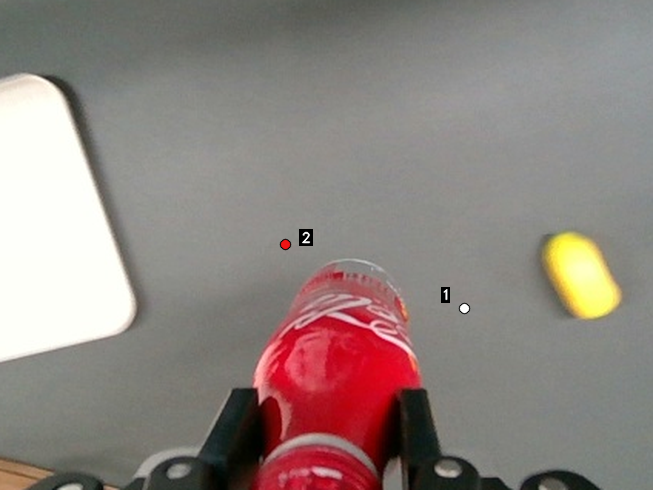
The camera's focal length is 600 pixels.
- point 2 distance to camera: 580 millimetres
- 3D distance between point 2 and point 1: 186 millimetres
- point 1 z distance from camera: 579 millimetres
